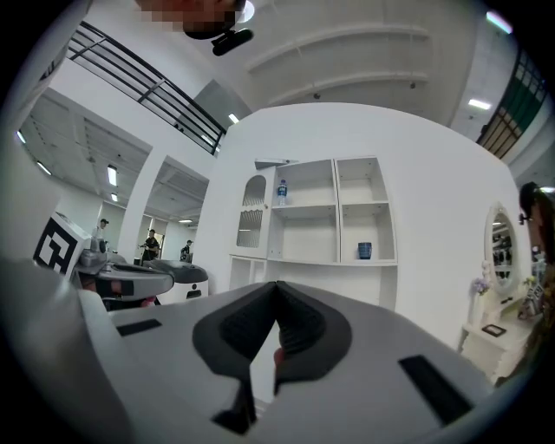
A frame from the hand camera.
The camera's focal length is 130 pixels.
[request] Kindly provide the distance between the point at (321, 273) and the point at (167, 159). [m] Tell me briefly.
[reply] approx 2.42 m
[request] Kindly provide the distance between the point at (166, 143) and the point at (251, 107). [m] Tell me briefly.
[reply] approx 2.89 m
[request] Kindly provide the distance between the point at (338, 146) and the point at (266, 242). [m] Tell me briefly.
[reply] approx 1.03 m
